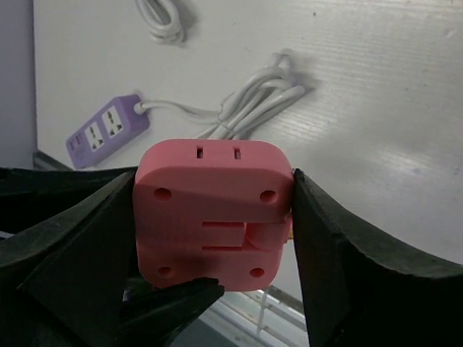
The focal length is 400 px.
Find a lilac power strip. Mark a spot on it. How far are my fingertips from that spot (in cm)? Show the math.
Where the fingertips would meet: pixel (214, 183), depth ≈ 14.9 cm
Lilac power strip: pixel (115, 125), depth ≈ 50.6 cm
Forward = object depth − fingertip depth = 50.6 − 14.9 = 35.7 cm
Right of the fingertips ≈ -13.8 cm
Down from the fingertips ≈ -3.0 cm
Straight-line distance = √(forward² + right² + down²) = √(35.7² + (-13.8)² + (-3.0)²) = 38.4 cm
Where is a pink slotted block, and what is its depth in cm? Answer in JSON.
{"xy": [212, 199], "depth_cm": 13.4}
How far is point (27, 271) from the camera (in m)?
0.07
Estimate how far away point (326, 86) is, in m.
0.35
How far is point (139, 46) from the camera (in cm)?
49.8
